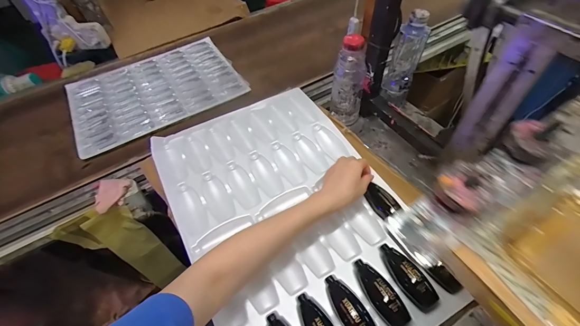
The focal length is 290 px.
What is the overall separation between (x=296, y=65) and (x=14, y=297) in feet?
3.204

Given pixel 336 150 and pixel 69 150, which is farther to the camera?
pixel 69 150

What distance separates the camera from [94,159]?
2.417ft

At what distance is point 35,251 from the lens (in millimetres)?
666

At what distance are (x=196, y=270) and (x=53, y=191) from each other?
54.4 centimetres

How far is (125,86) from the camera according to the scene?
0.908 metres

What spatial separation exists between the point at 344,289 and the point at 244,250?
0.159 m

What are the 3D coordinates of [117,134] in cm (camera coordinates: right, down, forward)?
(-45.1, -7.5, 76.8)

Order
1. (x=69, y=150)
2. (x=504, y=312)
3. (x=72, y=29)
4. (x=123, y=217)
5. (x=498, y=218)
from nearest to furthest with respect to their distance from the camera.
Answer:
(x=504, y=312), (x=498, y=218), (x=123, y=217), (x=69, y=150), (x=72, y=29)

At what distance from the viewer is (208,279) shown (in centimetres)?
35.6

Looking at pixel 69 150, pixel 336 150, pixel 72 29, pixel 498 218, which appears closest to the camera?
pixel 498 218

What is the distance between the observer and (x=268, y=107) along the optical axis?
0.695m

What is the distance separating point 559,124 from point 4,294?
105.5cm

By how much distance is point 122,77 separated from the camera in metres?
0.928

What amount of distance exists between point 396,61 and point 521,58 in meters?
0.262

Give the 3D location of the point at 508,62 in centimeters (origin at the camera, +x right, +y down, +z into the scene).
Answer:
(26.7, -12.3, 36.0)

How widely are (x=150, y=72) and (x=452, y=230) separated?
980 mm

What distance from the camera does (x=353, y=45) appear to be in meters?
0.537

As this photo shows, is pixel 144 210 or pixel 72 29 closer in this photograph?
pixel 144 210

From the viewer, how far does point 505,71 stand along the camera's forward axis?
36.8cm

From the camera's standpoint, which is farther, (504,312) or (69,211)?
(69,211)

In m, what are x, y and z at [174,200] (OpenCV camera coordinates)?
(-0.218, 0.070, 0.557)

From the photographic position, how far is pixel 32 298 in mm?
752
